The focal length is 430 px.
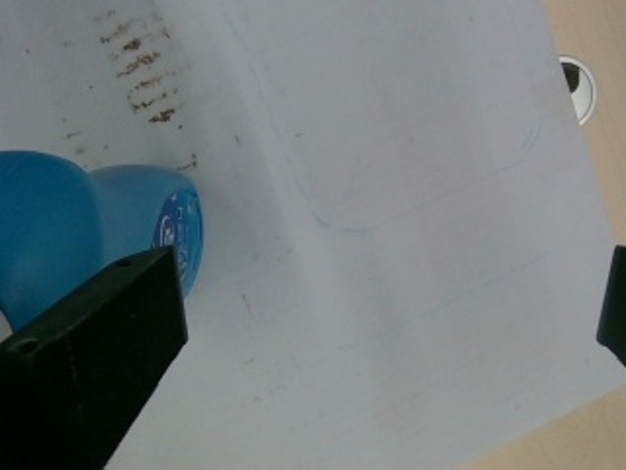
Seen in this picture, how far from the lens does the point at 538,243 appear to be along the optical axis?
295 millimetres

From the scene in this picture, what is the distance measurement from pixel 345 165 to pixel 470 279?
0.393 feet

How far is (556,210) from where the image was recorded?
0.962 feet

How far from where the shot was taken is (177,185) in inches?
9.48

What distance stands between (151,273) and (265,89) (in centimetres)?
21.3

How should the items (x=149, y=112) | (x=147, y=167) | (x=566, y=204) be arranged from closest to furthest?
1. (x=147, y=167)
2. (x=149, y=112)
3. (x=566, y=204)

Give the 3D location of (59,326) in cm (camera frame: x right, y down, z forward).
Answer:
(-3.7, 1.3, 6.5)

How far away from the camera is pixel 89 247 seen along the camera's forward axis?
0.126 m

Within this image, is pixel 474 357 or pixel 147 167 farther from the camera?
pixel 474 357

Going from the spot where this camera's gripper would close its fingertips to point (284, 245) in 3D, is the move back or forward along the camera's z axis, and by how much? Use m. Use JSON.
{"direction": "forward", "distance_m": 0.173}

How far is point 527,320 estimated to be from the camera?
300mm

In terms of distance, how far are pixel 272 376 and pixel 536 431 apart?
21.5 cm

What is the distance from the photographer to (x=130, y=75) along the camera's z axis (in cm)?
26.9

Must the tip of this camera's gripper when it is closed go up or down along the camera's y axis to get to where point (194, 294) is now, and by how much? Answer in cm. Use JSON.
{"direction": "down", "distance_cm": 3.0}

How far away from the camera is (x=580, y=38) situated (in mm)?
300

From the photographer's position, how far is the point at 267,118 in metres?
0.276

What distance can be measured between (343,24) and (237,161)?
111mm

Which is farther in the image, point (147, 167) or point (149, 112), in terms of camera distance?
point (149, 112)

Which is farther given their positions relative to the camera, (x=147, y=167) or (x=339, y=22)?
(x=339, y=22)

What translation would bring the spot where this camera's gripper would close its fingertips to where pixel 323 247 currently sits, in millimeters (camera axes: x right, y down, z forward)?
(-11, 0, 175)

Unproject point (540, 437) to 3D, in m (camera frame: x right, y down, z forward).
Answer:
(0.182, 0.162, 0.322)

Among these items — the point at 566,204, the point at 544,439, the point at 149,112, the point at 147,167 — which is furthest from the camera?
the point at 544,439

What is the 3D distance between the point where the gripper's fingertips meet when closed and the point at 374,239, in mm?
178

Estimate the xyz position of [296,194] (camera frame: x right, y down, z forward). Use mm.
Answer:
(-10, -26, 281)

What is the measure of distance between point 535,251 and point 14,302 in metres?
0.299

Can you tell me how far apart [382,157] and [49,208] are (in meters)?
0.204

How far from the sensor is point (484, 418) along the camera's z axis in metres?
0.305
